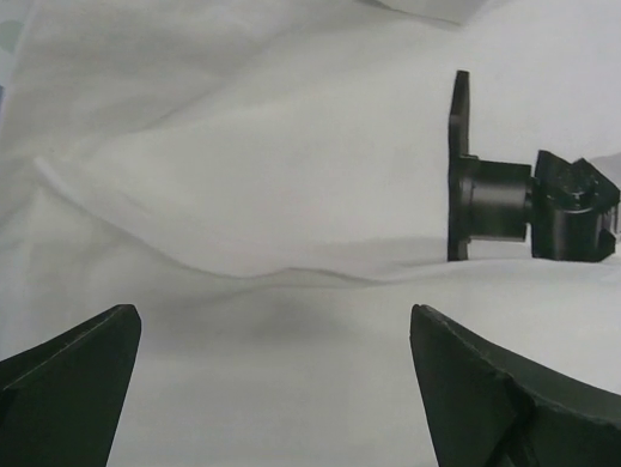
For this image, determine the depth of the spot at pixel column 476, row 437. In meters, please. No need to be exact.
0.10 m.

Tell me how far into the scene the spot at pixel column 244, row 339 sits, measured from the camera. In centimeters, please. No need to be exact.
21 cm.

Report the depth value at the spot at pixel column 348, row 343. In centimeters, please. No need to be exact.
22 cm.

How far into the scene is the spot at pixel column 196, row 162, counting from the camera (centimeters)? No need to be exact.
20 cm.

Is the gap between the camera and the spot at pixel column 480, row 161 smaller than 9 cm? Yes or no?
No.

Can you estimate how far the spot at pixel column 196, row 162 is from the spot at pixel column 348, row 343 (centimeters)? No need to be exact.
11 cm.

